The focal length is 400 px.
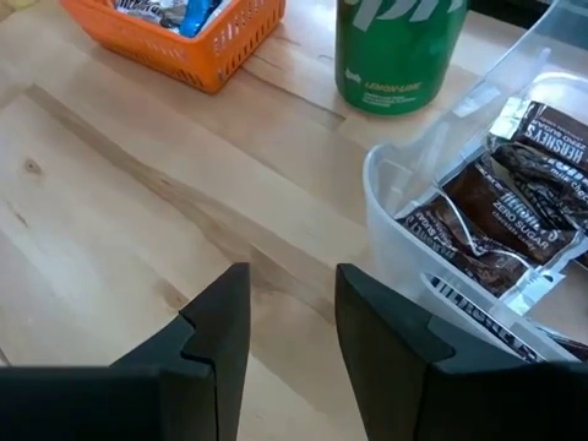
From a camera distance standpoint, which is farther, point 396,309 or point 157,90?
point 157,90

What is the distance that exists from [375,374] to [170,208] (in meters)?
0.180

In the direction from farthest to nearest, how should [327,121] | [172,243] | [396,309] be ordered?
[327,121] > [172,243] > [396,309]

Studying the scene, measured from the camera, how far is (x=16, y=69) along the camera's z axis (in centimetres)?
30.4

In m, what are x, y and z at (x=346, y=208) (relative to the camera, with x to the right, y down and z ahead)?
(0.028, -0.006, 0.224)

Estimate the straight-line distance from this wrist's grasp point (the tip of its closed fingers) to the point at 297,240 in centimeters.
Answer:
10.8

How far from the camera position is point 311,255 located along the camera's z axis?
213 millimetres

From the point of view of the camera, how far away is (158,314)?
0.205m

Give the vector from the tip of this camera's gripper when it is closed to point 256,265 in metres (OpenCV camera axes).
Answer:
(-0.023, 0.006, 0.103)

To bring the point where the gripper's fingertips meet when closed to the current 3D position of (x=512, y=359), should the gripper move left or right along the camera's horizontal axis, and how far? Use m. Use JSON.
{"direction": "right", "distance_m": 0.031}

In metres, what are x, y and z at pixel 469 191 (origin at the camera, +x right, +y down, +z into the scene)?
(0.085, -0.014, 0.201)

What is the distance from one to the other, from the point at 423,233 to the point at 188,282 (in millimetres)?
122

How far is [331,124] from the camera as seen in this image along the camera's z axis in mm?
251

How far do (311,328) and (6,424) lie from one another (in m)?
0.168

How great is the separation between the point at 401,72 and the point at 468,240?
0.304 ft

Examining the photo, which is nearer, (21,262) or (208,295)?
(208,295)

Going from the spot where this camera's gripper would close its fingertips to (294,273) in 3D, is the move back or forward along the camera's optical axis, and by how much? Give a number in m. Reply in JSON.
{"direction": "forward", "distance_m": 0.100}

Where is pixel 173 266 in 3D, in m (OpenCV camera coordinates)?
(-0.067, 0.025, 0.216)

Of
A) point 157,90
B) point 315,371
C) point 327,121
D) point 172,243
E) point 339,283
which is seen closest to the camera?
point 339,283

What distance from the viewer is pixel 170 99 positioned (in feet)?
0.894

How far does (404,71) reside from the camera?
0.691ft

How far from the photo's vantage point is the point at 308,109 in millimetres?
258

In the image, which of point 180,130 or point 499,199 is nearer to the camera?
point 499,199

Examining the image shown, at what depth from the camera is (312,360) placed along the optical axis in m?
0.189

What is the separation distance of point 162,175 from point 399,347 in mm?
207

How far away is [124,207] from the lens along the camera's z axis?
23.6cm

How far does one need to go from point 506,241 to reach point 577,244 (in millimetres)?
29
